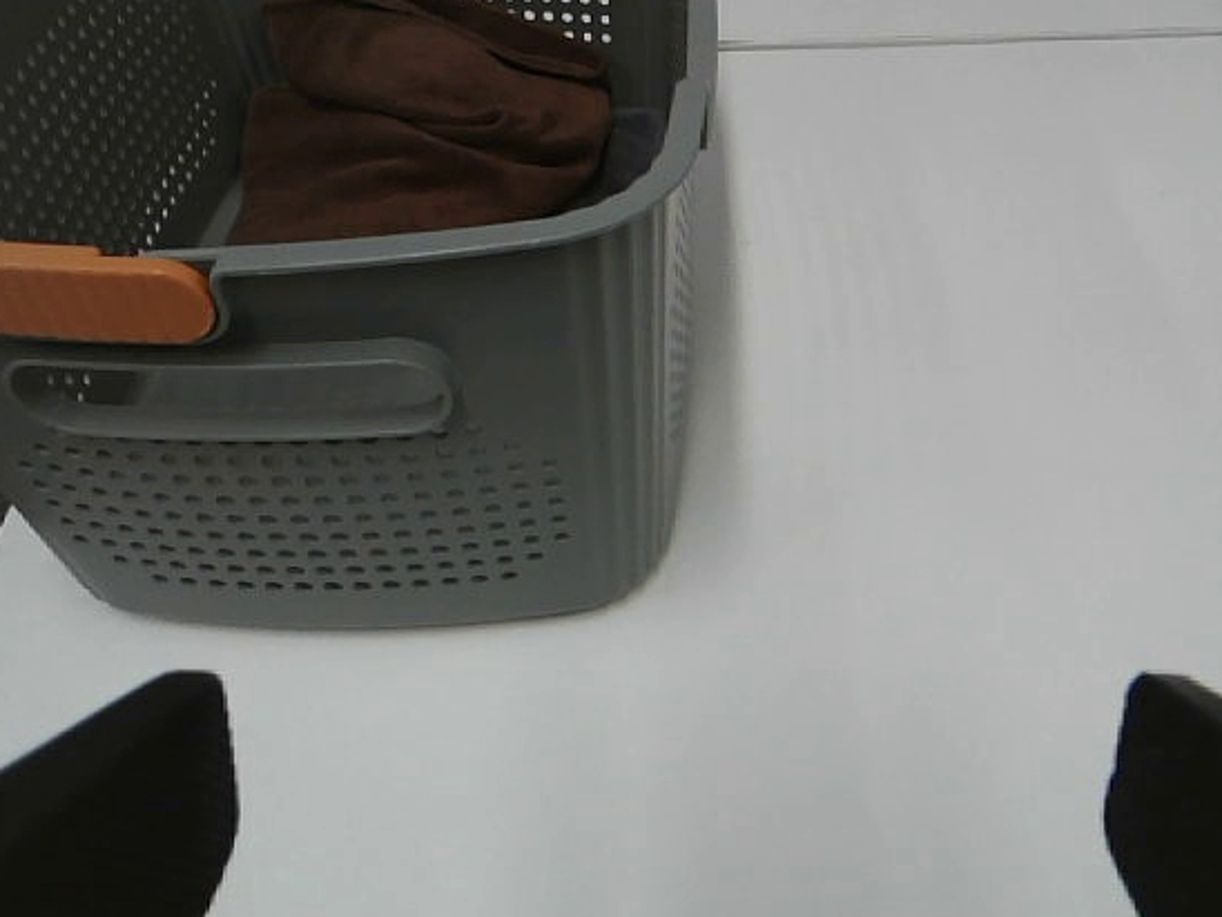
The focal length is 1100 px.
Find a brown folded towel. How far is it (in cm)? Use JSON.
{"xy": [415, 119], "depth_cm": 48.9}
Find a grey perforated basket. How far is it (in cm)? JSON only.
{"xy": [415, 420], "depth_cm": 28.9}
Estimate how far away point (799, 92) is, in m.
0.587
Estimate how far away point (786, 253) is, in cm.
50.3
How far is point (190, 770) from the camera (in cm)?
11.0
